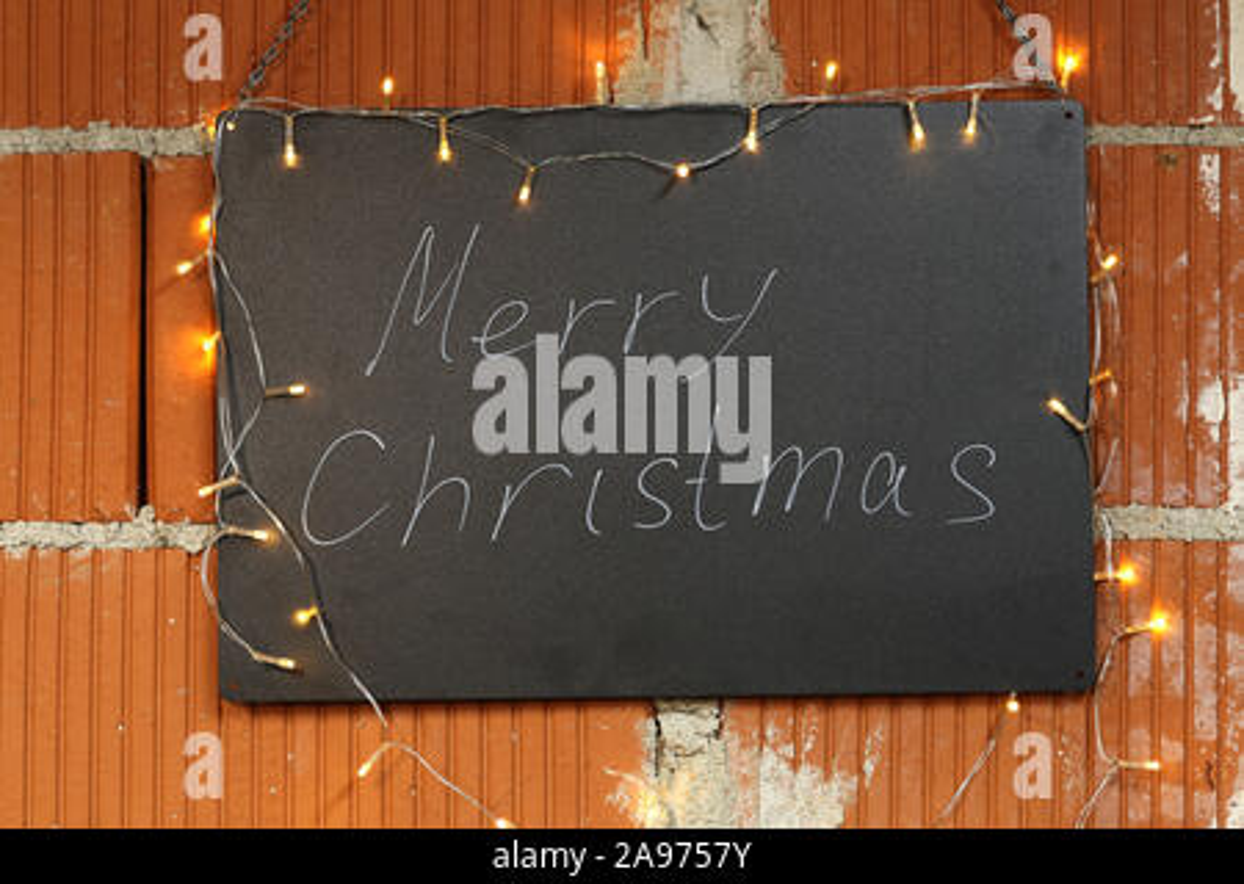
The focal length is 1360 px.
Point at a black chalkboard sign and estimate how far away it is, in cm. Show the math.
Location: (623, 385)
Edges: (225, 393), (1079, 401)
Size in pixels = √((1079 − 225)² + (401 − 393)²) = 854 px
Physical size ≈ 53.5 cm
Depth = focal length × physical size / size in pixels = 1360 × 53.5 / 854 = 85.2 cm
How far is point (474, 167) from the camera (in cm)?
85.4
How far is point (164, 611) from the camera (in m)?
0.865
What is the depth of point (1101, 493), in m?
0.868
